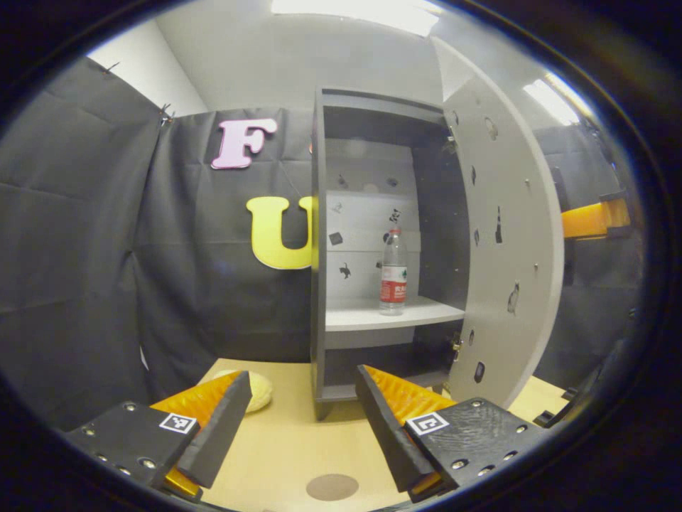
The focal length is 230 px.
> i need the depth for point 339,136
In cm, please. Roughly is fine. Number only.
71
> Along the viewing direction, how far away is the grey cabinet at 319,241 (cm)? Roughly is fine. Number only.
42
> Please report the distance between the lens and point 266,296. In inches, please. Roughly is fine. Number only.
31
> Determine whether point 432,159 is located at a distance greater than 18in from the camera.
yes
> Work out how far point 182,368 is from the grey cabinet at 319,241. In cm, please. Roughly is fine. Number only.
89
